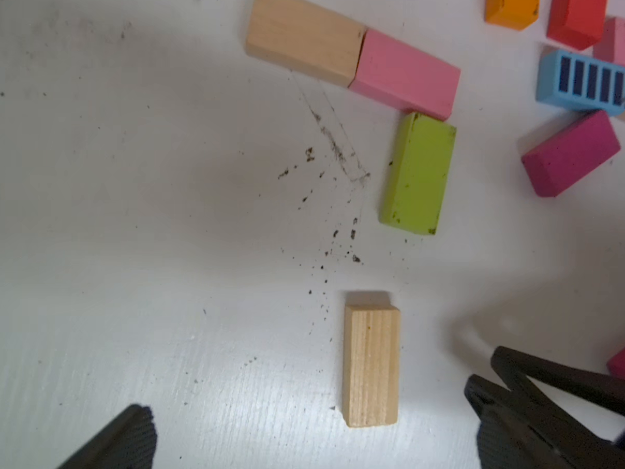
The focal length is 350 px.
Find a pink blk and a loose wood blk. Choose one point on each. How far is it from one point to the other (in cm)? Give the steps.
Pink blk: pixel (405, 72), depth: about 19.1 cm
Loose wood blk: pixel (371, 364), depth: about 18.9 cm
Offset in the image plane: about 15.2 cm
Depth offset = 19.1 - 18.9 = 0.2 cm
Total distance = sqrt(offset in the image plane^2 + depth offset^2) = sqrt(15.2^2 + 0.2^2) = 15.2 cm
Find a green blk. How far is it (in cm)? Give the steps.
Position in the image: (417, 176)
Edges: (405, 230), (431, 118)
Apparent size = sqrt((431 - 405)^2 + (230 - 118)^2) = 115 px
Actual size: about 6.1 cm
Depth = focal length * actual size / apparent size = 350 * 6.1 / 115 = 18.6 cm
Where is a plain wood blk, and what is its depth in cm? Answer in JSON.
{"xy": [304, 33], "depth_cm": 18.1}
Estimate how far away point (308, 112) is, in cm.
19.4
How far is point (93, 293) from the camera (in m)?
0.17
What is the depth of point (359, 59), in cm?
18.7
